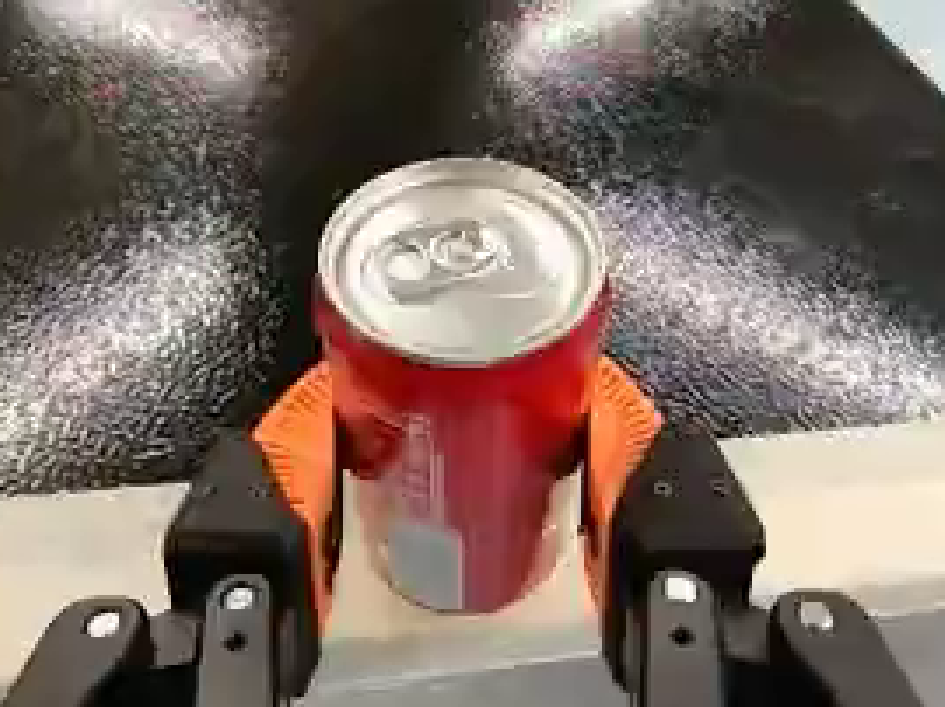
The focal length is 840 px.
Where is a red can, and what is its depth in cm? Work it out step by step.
Position in the image: (467, 267)
Opposite edges: (334, 385), (589, 385)
Apparent size = 589 − 334 = 255 px
Physical size ≈ 4.9 cm
Depth = focal length × physical size / apparent size = 840 × 4.9 / 255 = 16.1 cm
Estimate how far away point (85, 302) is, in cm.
27.3
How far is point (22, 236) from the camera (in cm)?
29.2
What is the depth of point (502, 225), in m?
0.163
